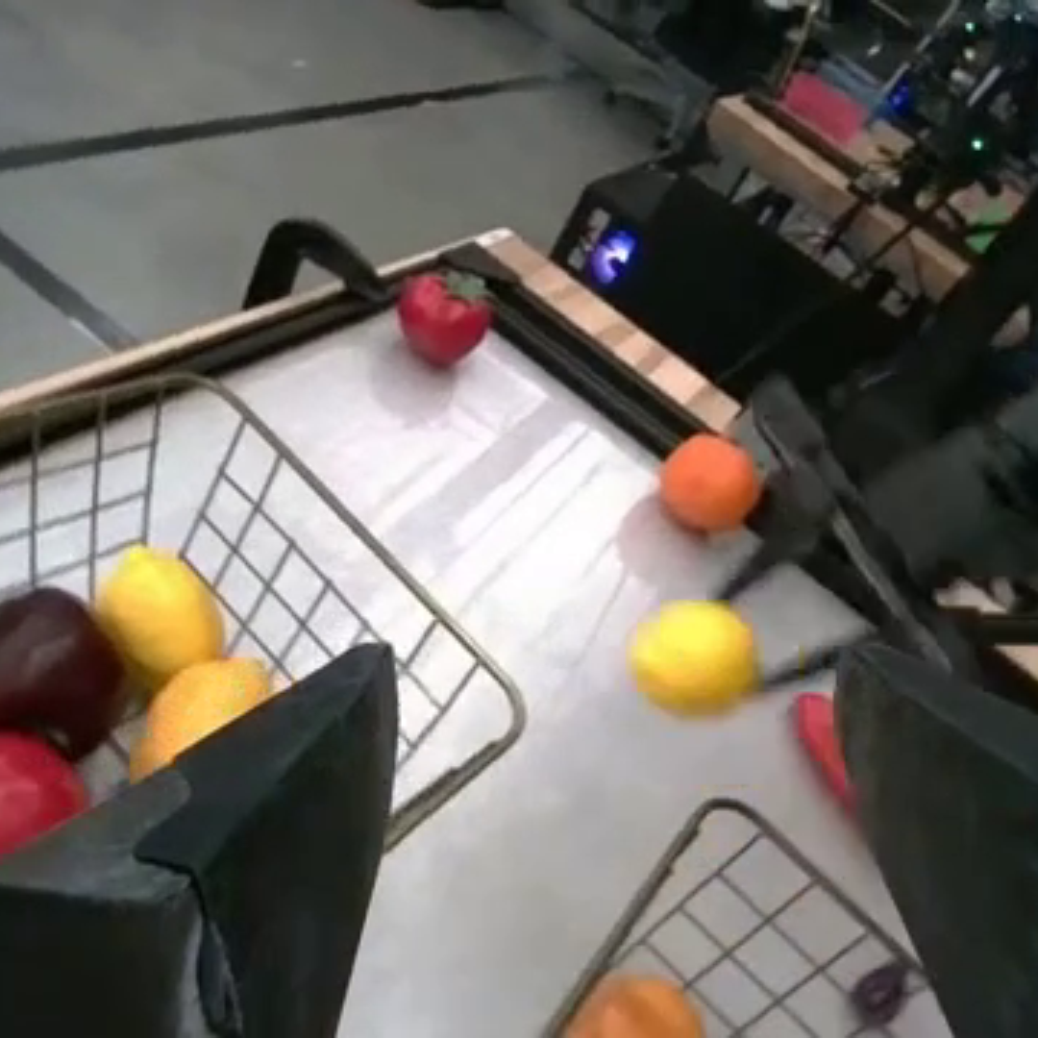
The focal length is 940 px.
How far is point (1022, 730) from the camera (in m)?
0.081
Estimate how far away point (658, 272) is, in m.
2.162
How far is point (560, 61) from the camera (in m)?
5.080
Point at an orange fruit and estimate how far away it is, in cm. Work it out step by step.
Location: (710, 482)
Opposite edges: (673, 521), (745, 449)
Size in the image = sqrt((745 - 673)^2 + (521 - 449)^2) = 102 px
Physical size ≈ 7.9 cm
Depth = focal length * physical size / size in the image = 940 * 7.9 / 102 = 72.8 cm
